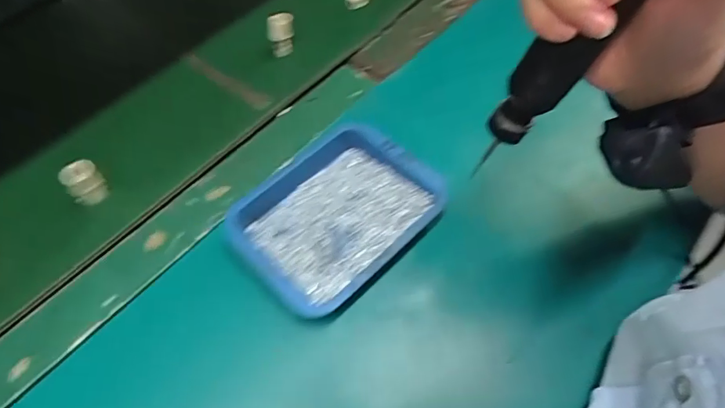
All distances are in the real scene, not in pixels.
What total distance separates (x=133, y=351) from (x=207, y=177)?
0.157m

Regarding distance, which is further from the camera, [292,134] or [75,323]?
[292,134]

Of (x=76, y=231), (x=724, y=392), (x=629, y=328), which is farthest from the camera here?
(x=76, y=231)

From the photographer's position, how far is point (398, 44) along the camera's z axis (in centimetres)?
50.3

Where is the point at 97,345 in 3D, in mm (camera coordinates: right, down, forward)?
(-201, 107, 332)

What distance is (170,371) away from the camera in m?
0.355

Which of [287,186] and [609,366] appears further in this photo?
[287,186]

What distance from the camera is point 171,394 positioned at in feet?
1.150

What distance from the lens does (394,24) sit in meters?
0.523

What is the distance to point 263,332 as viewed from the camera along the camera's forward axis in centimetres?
39.2

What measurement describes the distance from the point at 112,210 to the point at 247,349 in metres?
0.191

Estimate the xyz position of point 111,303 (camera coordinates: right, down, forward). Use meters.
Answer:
(-0.196, 0.078, 0.341)

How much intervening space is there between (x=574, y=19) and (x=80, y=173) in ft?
1.231

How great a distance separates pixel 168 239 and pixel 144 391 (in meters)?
0.120

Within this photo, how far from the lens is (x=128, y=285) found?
350mm

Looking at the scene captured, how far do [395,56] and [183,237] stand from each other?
0.951ft

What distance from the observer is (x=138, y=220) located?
0.377 meters

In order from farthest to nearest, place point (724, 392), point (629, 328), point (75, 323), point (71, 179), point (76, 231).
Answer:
1. point (76, 231)
2. point (71, 179)
3. point (75, 323)
4. point (629, 328)
5. point (724, 392)

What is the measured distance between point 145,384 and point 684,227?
0.443m

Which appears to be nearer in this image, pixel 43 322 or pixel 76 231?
pixel 43 322

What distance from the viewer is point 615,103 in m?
0.287

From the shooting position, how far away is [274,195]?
387 millimetres

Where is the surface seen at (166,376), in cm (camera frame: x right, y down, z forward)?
(-15.7, 13.8, 35.3)
